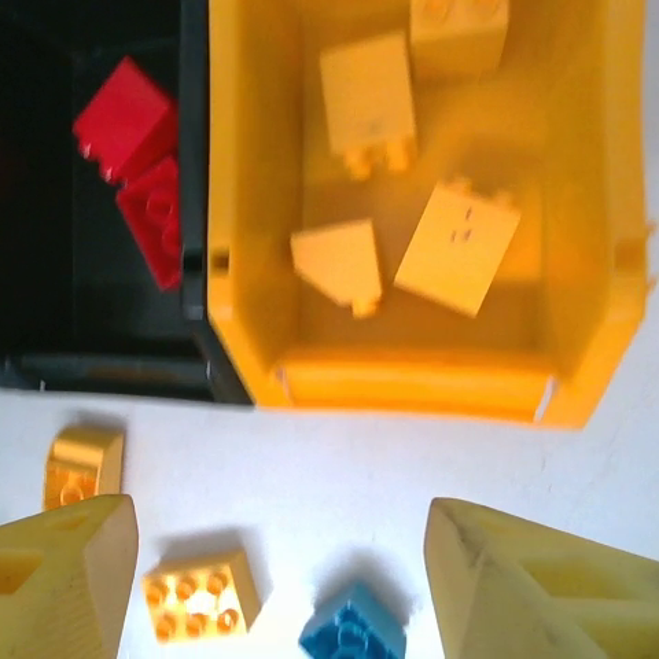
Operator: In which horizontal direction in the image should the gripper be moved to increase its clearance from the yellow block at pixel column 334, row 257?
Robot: left
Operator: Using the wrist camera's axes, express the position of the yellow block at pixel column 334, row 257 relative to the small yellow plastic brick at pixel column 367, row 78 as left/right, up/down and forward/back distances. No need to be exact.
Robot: left: 1 cm, then down: 6 cm, then forward: 1 cm
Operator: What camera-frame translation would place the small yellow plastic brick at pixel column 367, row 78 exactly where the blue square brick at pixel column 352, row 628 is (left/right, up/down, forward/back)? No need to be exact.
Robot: left: 0 cm, then down: 22 cm, then forward: 3 cm
